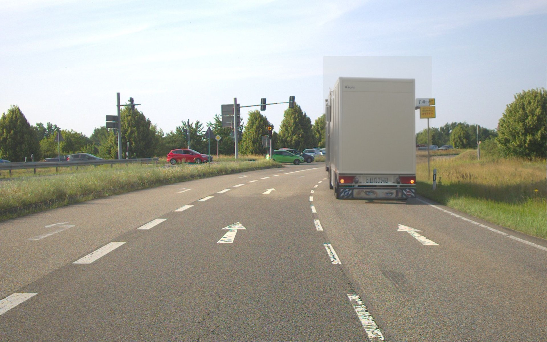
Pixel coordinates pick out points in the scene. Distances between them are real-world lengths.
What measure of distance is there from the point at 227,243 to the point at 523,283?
6.13 m

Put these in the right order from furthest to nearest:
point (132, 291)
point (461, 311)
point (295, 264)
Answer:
point (295, 264), point (132, 291), point (461, 311)

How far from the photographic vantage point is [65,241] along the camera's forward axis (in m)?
16.8

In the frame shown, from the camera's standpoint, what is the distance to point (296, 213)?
80.3 feet

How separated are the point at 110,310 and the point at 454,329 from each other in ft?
10.9

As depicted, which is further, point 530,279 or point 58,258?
point 58,258

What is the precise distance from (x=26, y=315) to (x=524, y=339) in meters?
4.57

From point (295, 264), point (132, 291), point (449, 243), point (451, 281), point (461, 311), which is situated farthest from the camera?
point (449, 243)

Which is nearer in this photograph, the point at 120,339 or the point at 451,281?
the point at 120,339

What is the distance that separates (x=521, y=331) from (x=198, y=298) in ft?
11.2

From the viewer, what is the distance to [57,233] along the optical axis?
18.4 metres

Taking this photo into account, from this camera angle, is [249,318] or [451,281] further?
[451,281]

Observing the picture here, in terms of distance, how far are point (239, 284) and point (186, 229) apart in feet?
26.4

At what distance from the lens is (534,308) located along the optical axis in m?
9.80

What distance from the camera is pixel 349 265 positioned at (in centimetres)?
1337

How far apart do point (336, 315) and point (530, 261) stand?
591cm

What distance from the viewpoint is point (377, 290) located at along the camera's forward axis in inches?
428

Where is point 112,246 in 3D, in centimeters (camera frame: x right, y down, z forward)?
(-260, 127, 1593)

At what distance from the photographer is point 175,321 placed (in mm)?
8746

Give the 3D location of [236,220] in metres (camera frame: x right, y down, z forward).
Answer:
(-0.80, 1.18, 21.79)

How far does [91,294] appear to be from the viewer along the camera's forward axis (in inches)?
418

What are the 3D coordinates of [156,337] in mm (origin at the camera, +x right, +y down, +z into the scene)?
(-964, 1413, 8182)

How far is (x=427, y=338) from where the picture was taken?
8.08 meters
